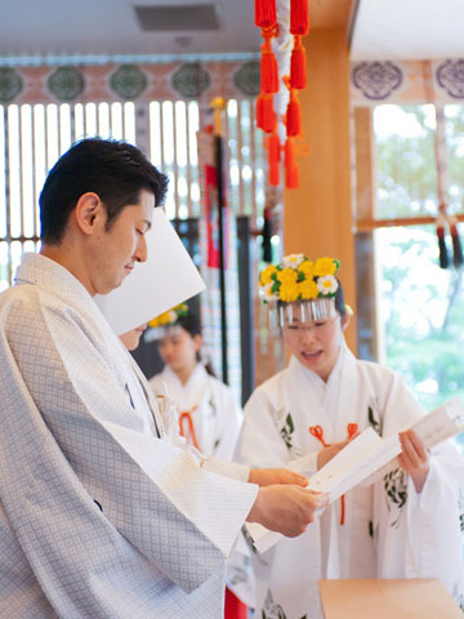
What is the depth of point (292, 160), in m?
3.578
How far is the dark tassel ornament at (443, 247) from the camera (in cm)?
568.4
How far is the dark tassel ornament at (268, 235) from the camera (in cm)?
582.0
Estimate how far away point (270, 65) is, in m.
2.775
